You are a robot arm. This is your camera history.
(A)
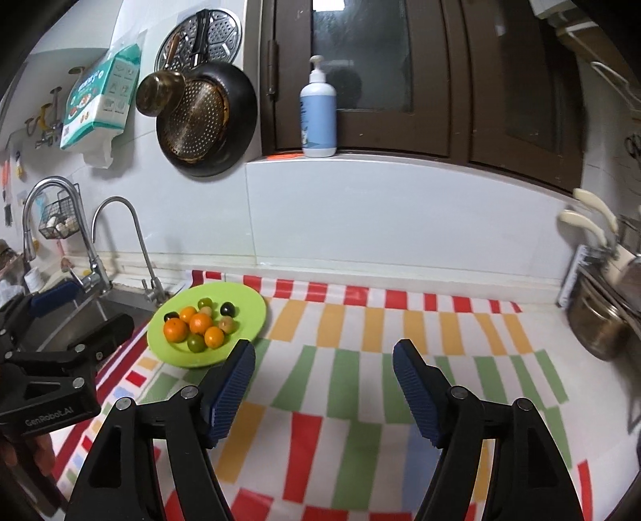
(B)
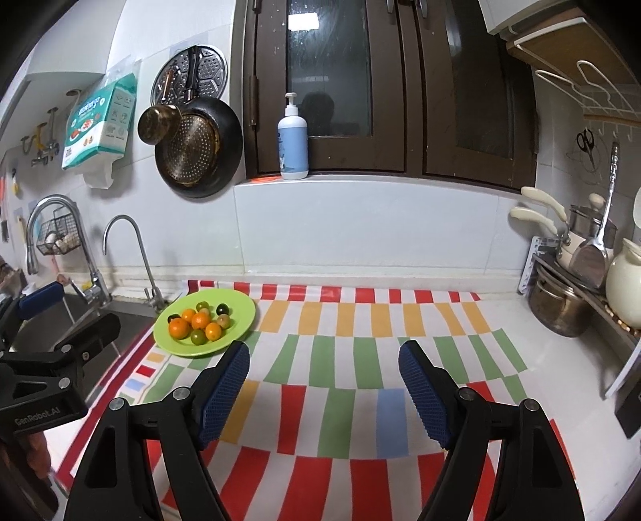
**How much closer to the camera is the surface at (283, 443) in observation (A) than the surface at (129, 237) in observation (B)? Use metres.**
0.315 meters

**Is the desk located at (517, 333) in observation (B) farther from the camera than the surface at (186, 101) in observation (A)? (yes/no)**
yes

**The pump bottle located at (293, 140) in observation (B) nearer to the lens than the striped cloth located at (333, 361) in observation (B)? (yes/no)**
no

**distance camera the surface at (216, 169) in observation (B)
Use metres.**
about 0.415 meters

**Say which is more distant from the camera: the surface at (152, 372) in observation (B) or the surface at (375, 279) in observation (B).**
the surface at (375, 279) in observation (B)

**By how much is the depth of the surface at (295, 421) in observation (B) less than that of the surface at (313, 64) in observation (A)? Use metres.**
0.064 meters

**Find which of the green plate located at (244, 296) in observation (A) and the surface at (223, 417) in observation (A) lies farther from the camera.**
the green plate located at (244, 296) in observation (A)

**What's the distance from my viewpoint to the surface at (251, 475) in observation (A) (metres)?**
about 0.183 meters

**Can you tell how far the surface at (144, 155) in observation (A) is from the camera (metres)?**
about 0.391 meters

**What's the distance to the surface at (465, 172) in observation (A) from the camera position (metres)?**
about 0.344 meters

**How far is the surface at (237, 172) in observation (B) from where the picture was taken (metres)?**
about 0.474 meters

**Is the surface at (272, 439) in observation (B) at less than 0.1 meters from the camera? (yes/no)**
no

